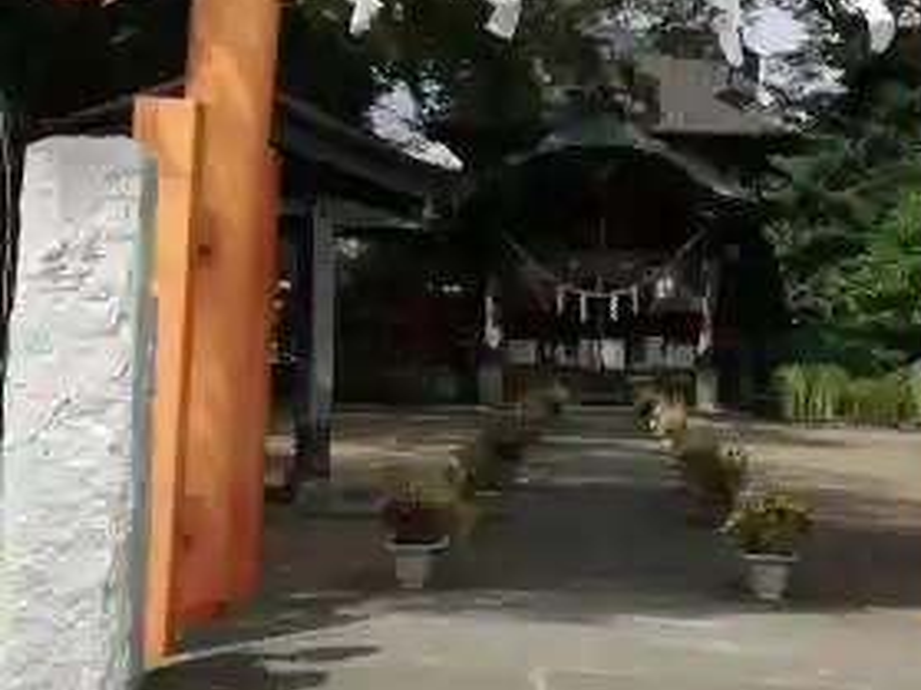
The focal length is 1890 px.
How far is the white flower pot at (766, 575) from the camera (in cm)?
944.5
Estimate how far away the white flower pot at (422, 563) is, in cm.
956.2
